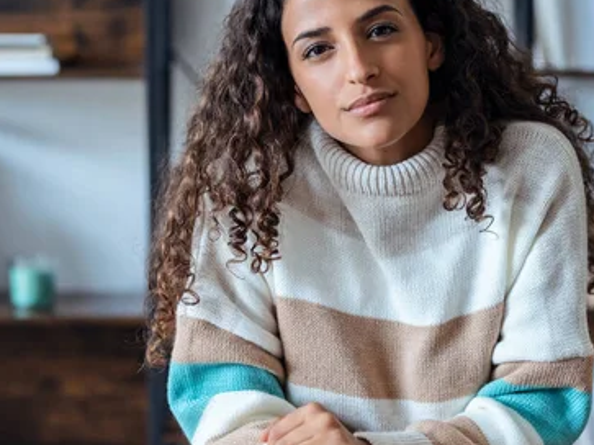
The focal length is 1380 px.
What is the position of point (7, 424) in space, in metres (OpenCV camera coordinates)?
(-0.64, 0.45, 3.08)

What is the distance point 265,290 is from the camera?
1645 mm

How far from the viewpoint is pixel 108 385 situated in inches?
121

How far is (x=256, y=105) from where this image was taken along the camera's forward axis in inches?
66.6

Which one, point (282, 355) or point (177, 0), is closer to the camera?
point (282, 355)

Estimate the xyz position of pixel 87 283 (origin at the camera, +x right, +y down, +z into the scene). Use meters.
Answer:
(-0.46, 0.13, 3.05)

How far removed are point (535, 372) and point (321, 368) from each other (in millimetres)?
259

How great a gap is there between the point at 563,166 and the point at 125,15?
1.55 m

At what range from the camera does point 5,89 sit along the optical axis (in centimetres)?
304

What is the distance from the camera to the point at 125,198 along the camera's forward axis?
3.04m

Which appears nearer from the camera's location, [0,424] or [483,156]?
[483,156]

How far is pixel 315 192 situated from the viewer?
169 cm

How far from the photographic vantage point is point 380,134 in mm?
1600

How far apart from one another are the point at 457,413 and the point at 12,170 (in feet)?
5.46

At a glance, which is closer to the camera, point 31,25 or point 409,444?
point 409,444

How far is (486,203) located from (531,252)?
0.27ft

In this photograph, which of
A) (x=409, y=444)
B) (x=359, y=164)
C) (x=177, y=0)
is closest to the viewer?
(x=409, y=444)

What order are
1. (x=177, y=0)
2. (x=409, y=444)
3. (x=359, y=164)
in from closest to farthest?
(x=409, y=444) → (x=359, y=164) → (x=177, y=0)

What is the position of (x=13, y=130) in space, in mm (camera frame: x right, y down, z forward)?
(-616, -201, 3042)

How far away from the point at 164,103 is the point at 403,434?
142cm

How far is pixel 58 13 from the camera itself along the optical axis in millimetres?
2977

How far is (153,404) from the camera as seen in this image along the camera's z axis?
9.09ft

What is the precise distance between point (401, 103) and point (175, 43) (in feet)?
4.67
